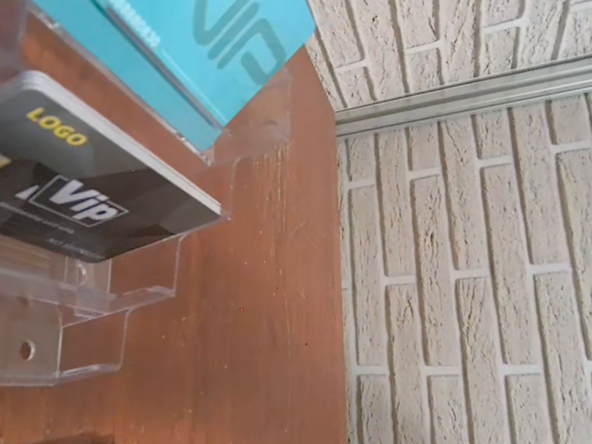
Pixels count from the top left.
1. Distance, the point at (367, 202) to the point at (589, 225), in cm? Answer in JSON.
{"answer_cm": 28.7}
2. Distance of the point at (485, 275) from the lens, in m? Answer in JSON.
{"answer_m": 0.744}
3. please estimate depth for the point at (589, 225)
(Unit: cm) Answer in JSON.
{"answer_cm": 72.8}
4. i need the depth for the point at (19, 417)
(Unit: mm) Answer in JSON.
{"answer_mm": 168}
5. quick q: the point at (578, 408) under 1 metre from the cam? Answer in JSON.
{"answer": true}
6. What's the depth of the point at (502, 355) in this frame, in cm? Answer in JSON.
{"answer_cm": 70.9}
